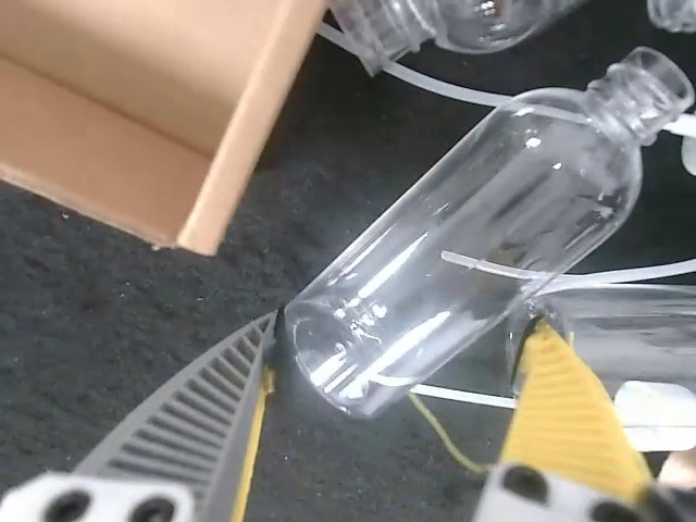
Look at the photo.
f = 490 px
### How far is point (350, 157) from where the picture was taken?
148 mm

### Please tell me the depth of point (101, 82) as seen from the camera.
141 mm

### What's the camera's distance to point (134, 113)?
144 mm

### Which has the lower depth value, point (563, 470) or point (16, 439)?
Point (563, 470)

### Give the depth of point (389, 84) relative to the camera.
140 mm

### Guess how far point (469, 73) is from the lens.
138 mm

